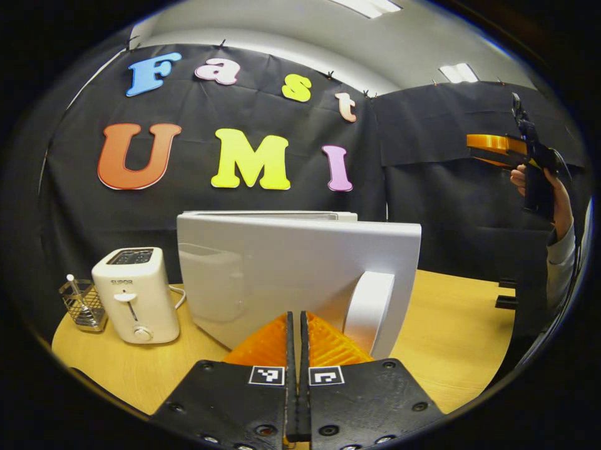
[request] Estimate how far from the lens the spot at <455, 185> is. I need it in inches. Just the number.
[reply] 33.8
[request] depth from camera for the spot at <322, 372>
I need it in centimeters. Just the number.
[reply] 6.2
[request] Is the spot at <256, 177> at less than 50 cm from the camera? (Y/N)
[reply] N
